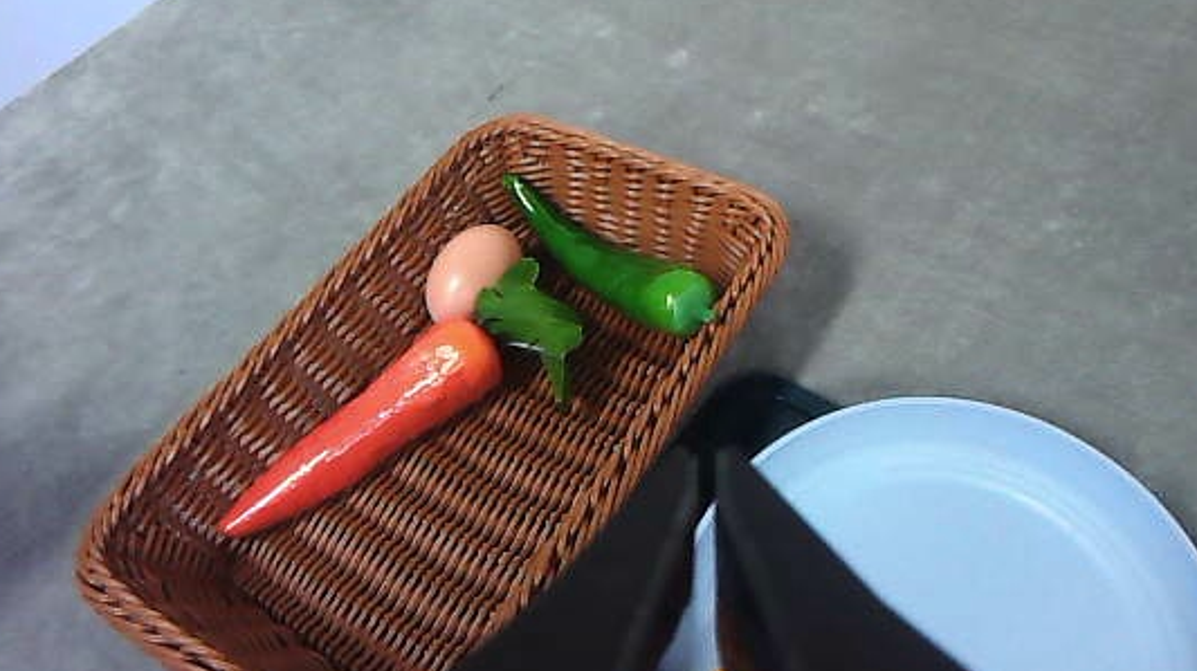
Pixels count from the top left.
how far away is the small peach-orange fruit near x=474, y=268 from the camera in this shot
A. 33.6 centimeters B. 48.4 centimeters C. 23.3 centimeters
B
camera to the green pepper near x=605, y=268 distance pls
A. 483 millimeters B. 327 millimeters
A
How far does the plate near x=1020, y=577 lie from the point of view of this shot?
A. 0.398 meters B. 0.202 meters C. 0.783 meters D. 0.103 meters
A
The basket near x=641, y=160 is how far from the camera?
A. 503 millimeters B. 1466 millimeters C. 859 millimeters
A
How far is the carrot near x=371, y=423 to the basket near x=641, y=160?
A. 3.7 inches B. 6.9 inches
B
